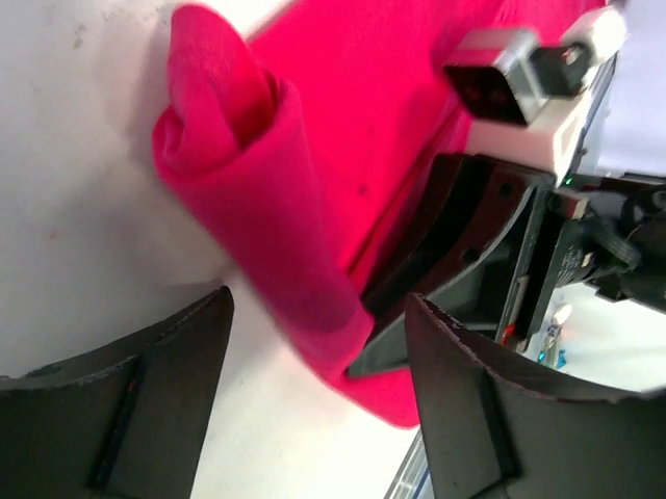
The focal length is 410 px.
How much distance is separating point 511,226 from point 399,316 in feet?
0.213

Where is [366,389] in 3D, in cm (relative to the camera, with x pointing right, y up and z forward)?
(1.8, -7.1, 21.1)

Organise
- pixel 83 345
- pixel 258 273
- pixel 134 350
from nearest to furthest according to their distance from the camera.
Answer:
pixel 134 350
pixel 83 345
pixel 258 273

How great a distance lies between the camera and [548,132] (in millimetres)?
182

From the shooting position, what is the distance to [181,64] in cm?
10.2

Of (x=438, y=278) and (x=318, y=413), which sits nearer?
(x=438, y=278)

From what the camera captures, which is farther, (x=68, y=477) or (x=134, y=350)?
(x=134, y=350)

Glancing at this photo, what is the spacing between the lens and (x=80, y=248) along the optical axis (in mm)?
108

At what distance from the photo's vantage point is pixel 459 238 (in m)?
0.195

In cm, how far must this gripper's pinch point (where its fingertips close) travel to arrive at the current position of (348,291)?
2.2

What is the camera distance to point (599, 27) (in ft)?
0.555

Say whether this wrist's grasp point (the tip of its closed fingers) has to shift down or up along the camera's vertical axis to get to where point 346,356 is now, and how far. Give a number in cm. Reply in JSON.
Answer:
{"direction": "down", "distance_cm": 2.8}

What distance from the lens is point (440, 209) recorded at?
0.212m

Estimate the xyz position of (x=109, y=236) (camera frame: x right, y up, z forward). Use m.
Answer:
(-0.062, 0.004, 0.113)

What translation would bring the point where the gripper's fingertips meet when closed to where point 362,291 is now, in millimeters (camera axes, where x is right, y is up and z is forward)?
(22, -3, 61)

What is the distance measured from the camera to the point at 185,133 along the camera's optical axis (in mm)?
103

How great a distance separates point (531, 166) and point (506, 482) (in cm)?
16.5

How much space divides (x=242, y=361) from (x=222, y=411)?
0.073 ft

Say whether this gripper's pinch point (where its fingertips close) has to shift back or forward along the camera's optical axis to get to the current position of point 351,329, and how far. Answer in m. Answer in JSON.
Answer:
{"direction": "forward", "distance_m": 0.025}

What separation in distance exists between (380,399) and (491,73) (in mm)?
171

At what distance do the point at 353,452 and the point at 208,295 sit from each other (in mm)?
203

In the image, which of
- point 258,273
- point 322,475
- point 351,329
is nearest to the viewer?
point 258,273

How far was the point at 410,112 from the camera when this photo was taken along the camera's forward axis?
20.4 centimetres

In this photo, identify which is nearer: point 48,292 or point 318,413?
point 48,292

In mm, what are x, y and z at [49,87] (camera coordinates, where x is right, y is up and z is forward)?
(-65, 38, 92)

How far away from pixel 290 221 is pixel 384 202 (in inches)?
3.65

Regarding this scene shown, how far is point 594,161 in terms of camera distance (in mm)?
790
